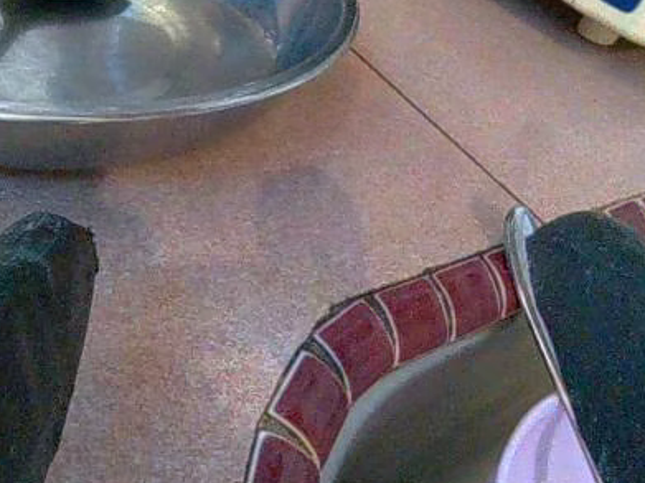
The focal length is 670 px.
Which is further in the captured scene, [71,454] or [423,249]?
[423,249]

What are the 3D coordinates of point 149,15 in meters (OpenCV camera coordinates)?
(-0.061, -0.079, 0.224)

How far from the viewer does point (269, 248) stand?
163mm

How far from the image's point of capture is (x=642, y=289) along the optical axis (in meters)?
0.079

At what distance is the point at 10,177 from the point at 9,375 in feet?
0.336

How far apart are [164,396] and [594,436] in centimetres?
7.5

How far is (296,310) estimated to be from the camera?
0.494ft

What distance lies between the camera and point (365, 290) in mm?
161

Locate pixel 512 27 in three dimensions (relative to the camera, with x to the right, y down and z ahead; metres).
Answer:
(0.084, -0.096, 0.298)

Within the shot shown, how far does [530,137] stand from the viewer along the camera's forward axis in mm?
235

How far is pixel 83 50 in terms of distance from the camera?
0.666 feet

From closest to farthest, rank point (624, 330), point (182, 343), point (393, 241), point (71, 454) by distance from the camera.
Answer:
point (624, 330)
point (71, 454)
point (182, 343)
point (393, 241)

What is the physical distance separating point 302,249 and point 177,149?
39mm

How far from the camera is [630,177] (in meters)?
0.234

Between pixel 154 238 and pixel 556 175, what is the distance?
0.442 feet

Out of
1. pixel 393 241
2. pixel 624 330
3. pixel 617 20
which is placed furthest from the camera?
pixel 617 20

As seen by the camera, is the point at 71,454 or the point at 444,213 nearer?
the point at 71,454

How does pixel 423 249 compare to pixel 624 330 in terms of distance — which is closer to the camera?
pixel 624 330

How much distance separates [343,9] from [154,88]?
63mm

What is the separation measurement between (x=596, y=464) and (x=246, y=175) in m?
0.116

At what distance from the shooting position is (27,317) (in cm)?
7.1

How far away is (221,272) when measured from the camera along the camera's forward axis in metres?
0.153

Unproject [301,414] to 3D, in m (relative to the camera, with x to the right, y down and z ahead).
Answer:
(-0.005, 0.033, 0.132)
